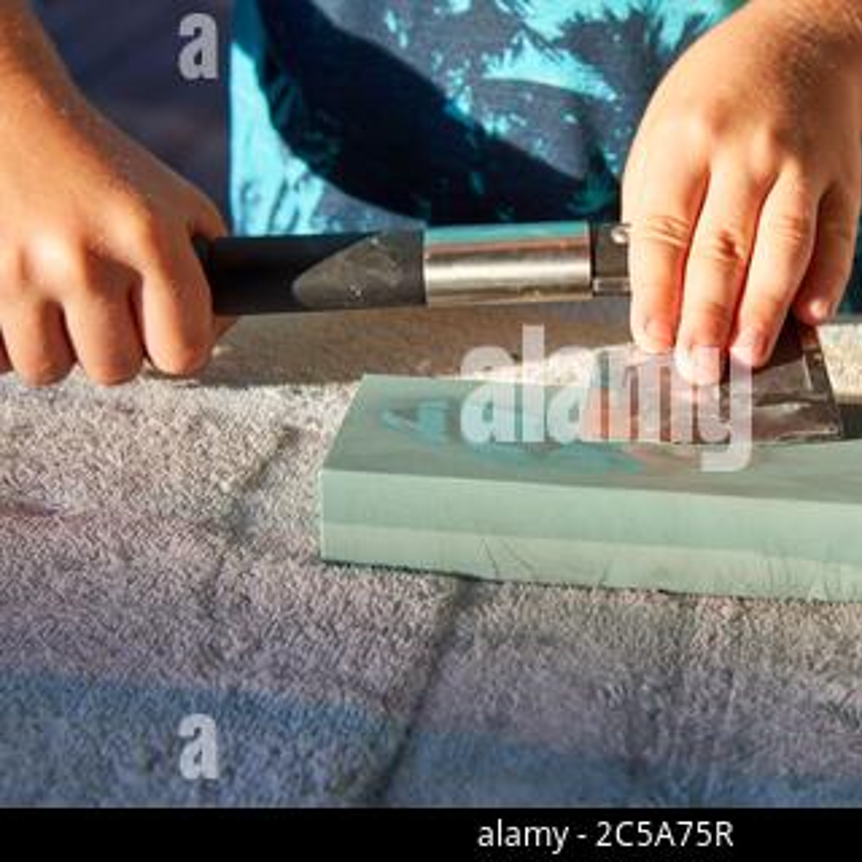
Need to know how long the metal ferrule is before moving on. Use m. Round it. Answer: Best guess, 0.05 m.
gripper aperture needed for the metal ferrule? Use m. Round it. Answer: My estimate is 0.02 m.
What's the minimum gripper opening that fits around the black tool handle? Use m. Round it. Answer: About 0.02 m, judging by the image.
